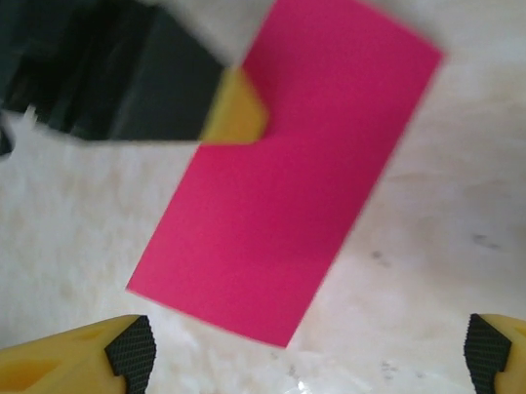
What lateral correction lines the TCP up with the pink paper seen at column 260, row 217 in centimeters? Return JSON. Use signs: + is right.
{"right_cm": -2.5}
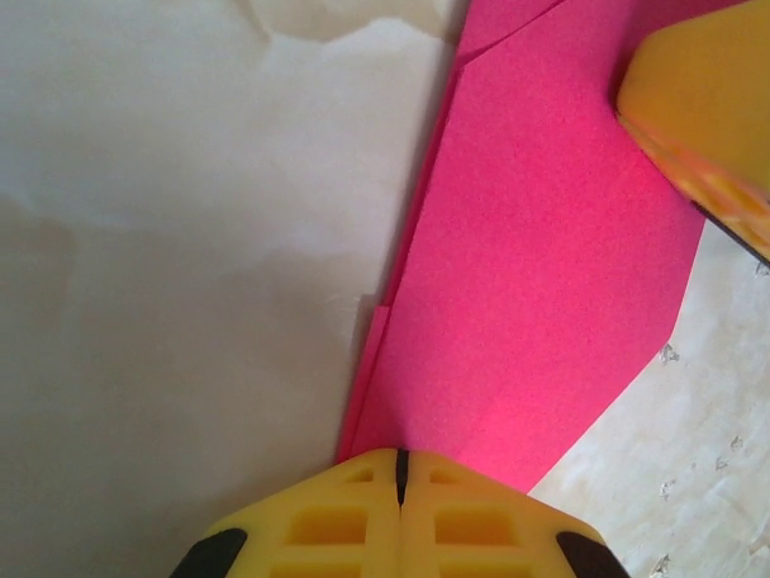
What lateral correction lines the TCP up with the pink paper seen at column 538, row 284 in centimeters? Return JSON. Use signs: + is right.
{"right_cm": 2.8}
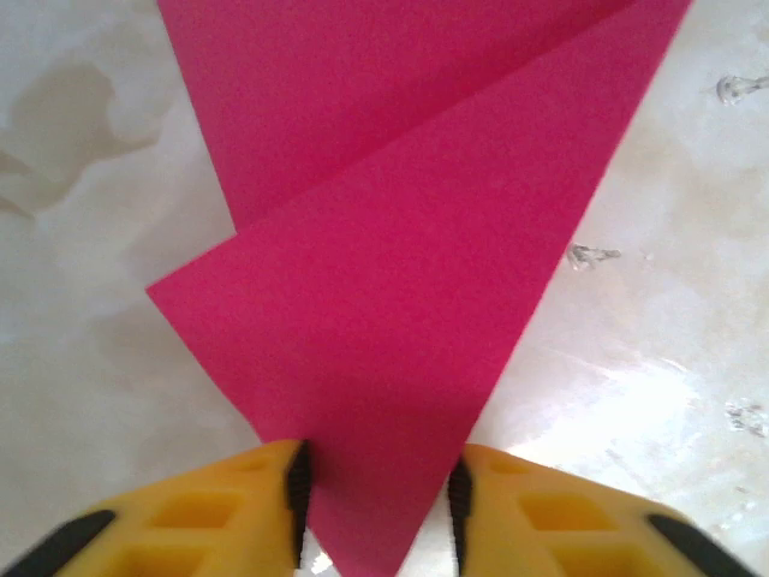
What lateral correction lines the TCP up with the paper seen at column 358, row 319 in centimeters? Return JSON. Positive means right.
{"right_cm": -0.4}
